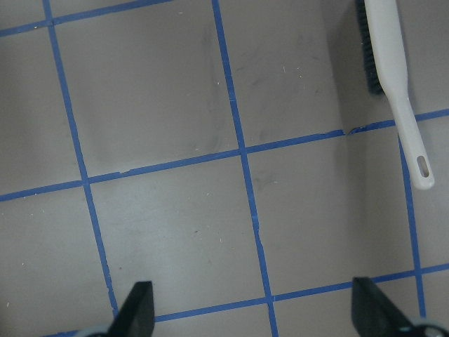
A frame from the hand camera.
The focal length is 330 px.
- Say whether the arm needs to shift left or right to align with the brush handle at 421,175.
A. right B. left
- A.
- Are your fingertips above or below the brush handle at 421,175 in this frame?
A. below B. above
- A.
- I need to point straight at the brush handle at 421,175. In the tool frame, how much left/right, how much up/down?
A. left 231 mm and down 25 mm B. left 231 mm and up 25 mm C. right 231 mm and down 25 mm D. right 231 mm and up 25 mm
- D.
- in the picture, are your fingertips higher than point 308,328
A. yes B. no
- A.
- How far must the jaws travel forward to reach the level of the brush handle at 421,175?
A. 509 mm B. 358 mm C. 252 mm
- C.
